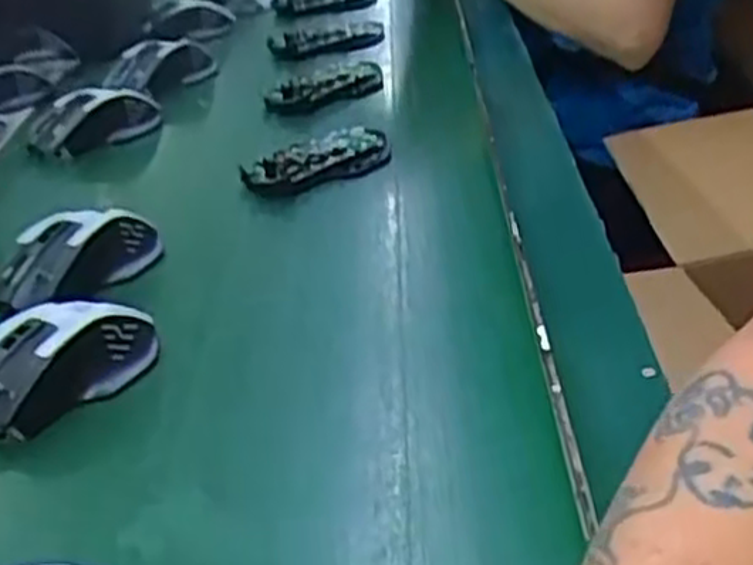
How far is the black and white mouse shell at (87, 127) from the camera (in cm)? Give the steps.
Edges: (27, 143), (159, 105)
True size ≈ 11.3 cm
Size in the image = √((159 - 27)² + (143 - 105)²) = 137 px
Focal length ≈ 980 px
Distance = focal length × true size / size in the image = 980 × 11.3 / 137 = 80.8 cm
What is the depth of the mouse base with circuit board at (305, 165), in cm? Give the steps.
Edges: (242, 182), (389, 142)
True size ≈ 10.9 cm
Size in the image = √((389 - 242)² + (182 - 142)²) = 152 px
Distance = focal length × true size / size in the image = 980 × 10.9 / 152 = 70.3 cm
